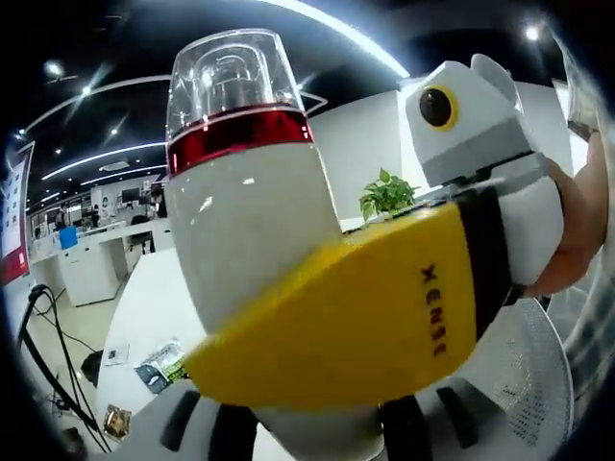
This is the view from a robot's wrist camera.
- Check which of the potted plant at (388, 195) and the surface at (313, 119) is farther from the camera. Format: JSON
- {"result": "surface at (313, 119)"}
- From the camera, how far is the white bottle at (252, 221)? [meters] Format: JSON
- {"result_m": 0.03}
- Say the depth of the surface at (186, 192). [meters] Format: JSON
- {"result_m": 0.03}
- How far is the surface at (401, 151) from me, looking through this camera? [meters] Format: JSON
- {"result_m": 2.33}
- is the surface at (475, 134) further away than 0.035 metres from cam
Format: JSON
- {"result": true}
